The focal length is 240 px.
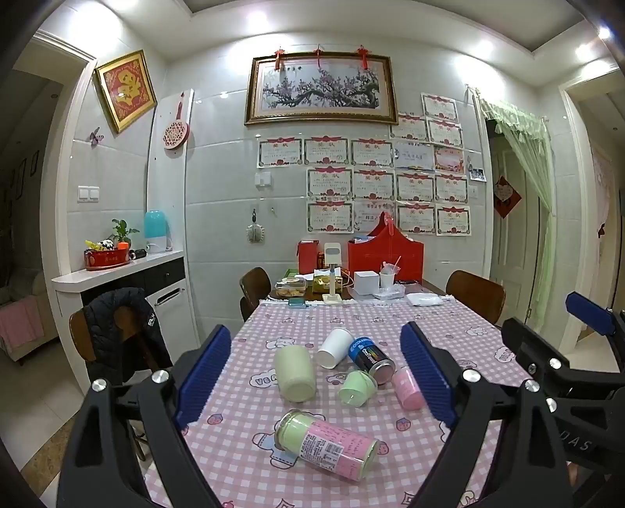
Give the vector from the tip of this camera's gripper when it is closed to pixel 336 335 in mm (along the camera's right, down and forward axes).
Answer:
(53, 139, 418)

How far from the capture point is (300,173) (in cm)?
137.1

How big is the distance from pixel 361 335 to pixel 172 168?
155.4 cm

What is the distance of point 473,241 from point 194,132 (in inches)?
81.11

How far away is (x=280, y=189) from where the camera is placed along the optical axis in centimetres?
139.2

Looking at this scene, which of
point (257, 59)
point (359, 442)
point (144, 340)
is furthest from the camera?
point (257, 59)

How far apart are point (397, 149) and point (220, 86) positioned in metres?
1.297

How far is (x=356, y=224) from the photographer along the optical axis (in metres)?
1.410

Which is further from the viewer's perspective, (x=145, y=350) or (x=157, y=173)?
(x=157, y=173)

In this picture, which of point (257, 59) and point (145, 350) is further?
point (257, 59)

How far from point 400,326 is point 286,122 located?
51.57 inches

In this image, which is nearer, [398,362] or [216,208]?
[398,362]

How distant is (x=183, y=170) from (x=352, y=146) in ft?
3.636

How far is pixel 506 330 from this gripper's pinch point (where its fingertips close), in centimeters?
11.4

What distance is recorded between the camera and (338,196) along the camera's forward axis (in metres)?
1.387

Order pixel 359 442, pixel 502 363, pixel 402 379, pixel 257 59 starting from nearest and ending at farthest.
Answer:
1. pixel 359 442
2. pixel 402 379
3. pixel 502 363
4. pixel 257 59

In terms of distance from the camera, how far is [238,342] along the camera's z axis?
61.0cm

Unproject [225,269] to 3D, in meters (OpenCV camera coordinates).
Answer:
(-0.576, 0.053, 1.490)

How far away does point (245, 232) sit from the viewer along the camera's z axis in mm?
1444

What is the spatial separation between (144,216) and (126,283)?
0.587m

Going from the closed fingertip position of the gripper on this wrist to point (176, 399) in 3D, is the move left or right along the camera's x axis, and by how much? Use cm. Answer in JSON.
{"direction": "left", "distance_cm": 4.6}

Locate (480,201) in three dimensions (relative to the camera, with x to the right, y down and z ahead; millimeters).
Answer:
(1150, -419, 1342)

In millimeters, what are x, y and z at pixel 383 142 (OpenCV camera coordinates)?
(422, -731, 1316)

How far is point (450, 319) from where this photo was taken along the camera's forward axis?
0.720 meters

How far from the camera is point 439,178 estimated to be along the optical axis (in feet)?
4.381

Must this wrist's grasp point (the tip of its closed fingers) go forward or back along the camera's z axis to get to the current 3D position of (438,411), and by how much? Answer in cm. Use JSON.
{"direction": "back", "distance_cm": 6.3}

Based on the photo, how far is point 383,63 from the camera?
1.188 metres
